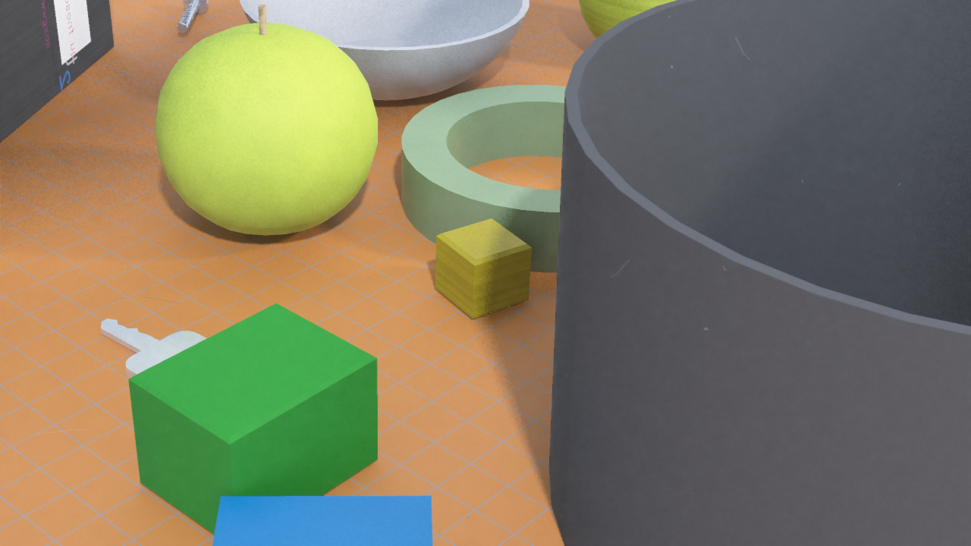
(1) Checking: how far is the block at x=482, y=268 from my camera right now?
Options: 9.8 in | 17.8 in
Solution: 17.8 in
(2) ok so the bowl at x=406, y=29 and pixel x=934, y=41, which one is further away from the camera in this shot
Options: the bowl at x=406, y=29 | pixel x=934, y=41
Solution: the bowl at x=406, y=29
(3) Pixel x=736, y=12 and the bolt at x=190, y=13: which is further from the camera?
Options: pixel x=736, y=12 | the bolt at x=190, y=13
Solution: the bolt at x=190, y=13
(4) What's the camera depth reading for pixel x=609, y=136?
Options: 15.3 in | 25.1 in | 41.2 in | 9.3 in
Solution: 15.3 in
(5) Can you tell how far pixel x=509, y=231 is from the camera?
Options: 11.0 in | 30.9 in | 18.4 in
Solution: 18.4 in
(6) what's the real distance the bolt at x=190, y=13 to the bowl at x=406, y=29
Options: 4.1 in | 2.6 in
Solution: 4.1 in
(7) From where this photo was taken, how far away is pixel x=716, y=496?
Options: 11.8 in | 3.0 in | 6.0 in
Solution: 11.8 in
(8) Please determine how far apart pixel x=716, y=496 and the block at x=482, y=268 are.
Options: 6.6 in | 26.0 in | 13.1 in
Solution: 6.6 in
